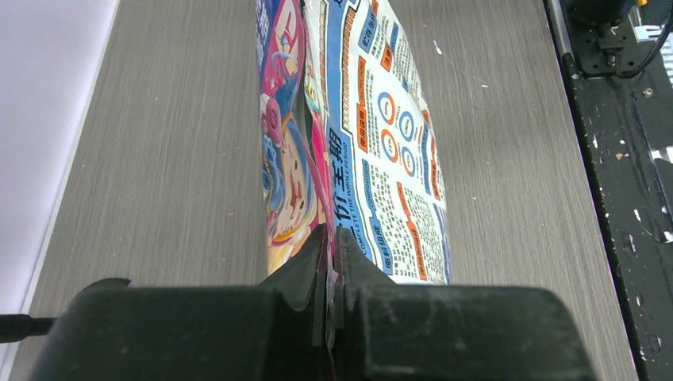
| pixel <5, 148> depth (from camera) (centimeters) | 45 |
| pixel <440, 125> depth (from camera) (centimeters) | 45 |
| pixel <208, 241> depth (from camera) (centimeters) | 44 |
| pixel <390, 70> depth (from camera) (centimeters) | 25 |
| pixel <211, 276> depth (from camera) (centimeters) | 43 |
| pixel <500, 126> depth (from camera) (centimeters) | 43 |
